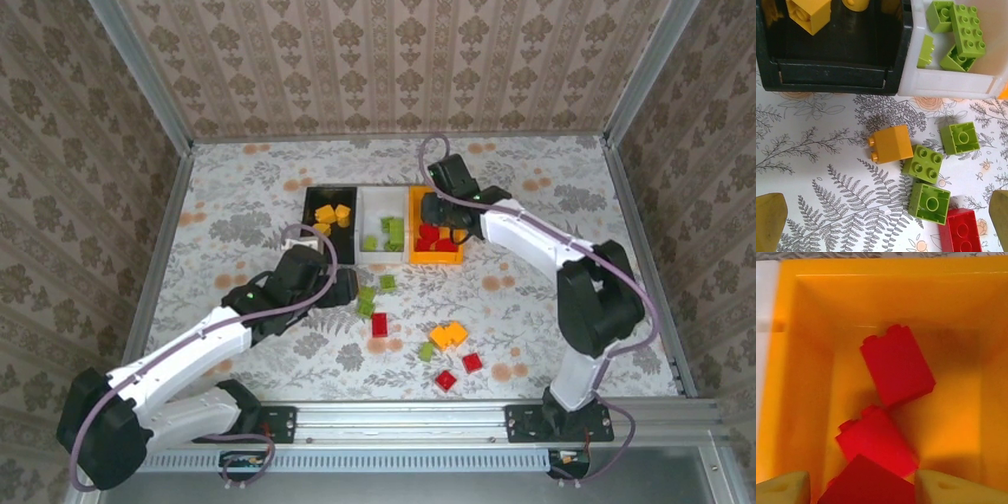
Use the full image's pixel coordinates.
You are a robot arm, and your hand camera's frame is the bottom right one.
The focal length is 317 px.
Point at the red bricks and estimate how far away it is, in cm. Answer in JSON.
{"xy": [896, 365], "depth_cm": 18.1}
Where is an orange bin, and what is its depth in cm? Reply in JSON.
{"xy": [921, 266], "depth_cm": 14.3}
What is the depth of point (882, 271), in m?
0.146
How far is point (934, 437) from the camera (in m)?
0.200
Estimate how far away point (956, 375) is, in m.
0.203
